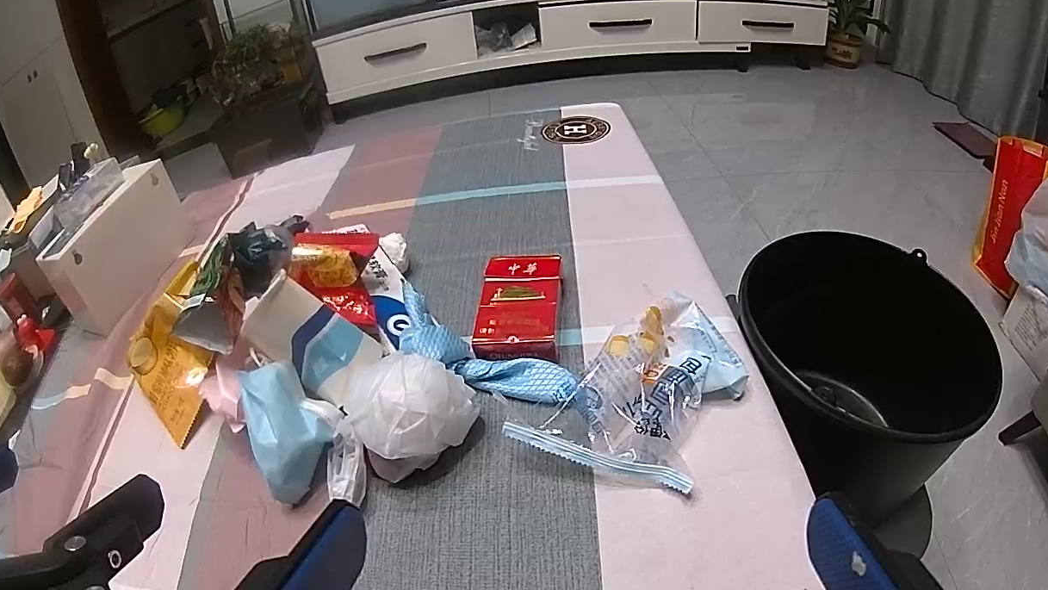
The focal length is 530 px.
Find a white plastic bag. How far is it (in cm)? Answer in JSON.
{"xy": [408, 410], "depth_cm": 26.7}
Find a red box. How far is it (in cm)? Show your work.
Location: (518, 306)
Edge pixels: (479, 304), (558, 309)
Span in the image = sqrt((558 - 479)^2 + (309 - 304)^2) = 79 px
Actual span ≈ 5.7 cm
Distance = focal length * actual span / span in the image = 530 * 5.7 / 79 = 38.2 cm
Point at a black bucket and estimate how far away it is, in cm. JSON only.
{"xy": [877, 360], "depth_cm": 48.5}
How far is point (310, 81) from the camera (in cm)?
159.3
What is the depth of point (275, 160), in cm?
160.2
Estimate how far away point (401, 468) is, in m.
0.281
